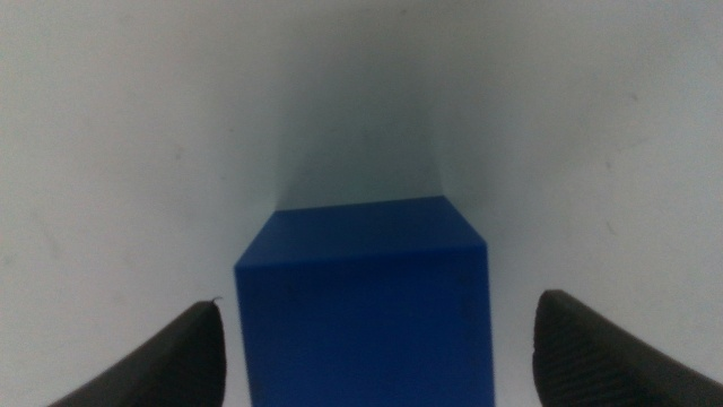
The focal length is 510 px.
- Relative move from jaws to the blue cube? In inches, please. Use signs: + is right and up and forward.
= -0.1, 0.6, -0.4
